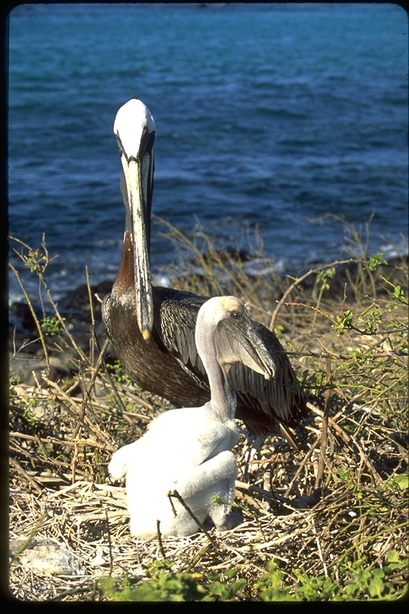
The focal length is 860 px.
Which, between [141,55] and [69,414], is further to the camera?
[141,55]

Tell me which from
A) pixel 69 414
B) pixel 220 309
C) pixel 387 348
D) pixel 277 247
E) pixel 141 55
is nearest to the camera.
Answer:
pixel 220 309

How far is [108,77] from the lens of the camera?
34500 millimetres

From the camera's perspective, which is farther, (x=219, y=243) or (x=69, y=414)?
(x=219, y=243)

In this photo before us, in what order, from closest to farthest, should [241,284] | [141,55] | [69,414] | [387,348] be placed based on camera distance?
[69,414], [387,348], [241,284], [141,55]

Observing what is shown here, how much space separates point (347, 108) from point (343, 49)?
72.0 ft

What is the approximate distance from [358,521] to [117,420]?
1.93 metres

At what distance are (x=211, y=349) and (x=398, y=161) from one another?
1719 cm

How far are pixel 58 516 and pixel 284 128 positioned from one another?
21.3 meters

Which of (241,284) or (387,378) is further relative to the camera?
(241,284)

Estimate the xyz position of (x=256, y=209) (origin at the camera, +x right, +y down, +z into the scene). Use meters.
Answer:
(1.04, -1.92, 17.08)

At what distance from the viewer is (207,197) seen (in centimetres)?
1767

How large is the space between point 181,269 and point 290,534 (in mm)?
8133

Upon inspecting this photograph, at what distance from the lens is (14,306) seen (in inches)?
440

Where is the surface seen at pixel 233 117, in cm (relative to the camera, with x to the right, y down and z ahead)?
(85, -552, 2520)

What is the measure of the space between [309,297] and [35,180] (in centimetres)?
1026

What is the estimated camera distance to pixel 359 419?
514 centimetres

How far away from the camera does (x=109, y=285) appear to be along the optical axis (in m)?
11.3

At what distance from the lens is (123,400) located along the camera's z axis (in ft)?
19.7

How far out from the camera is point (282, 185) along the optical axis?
18781 mm

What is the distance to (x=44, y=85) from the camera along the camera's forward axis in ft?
104

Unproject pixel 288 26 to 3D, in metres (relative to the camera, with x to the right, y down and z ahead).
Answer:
(7.25, -24.10, 74.19)

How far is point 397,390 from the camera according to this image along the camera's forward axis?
4.28m
